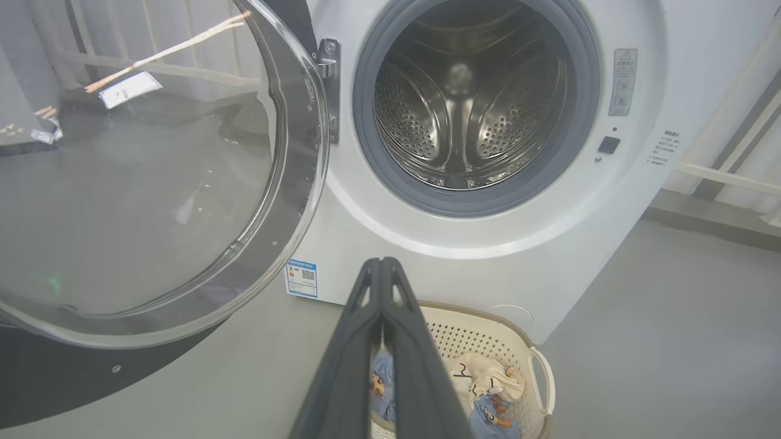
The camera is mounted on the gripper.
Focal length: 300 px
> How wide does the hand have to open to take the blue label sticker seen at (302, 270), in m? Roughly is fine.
I'd estimate 0.06 m.
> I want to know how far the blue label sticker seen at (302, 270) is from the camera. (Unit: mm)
Depth: 579 mm.
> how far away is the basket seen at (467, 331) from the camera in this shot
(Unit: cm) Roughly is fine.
About 55 cm.
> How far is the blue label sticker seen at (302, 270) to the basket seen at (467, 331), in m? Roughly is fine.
It comes to 0.33 m.
